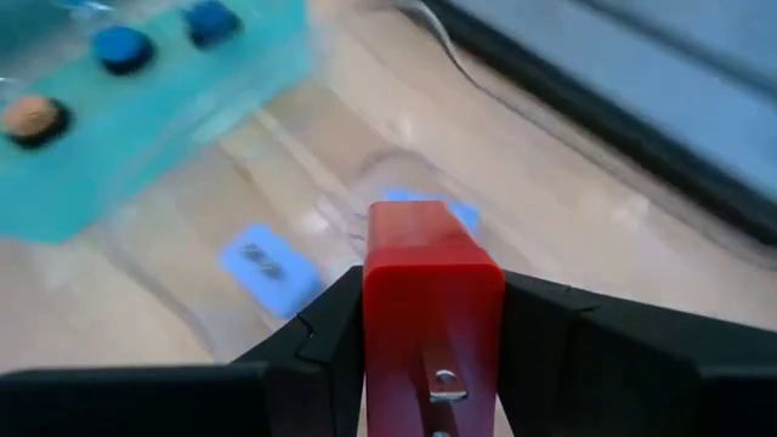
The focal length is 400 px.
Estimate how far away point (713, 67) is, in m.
0.29
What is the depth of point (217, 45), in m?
0.34
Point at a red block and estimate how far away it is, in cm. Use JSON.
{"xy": [432, 302], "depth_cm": 7.7}
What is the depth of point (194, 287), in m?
0.25
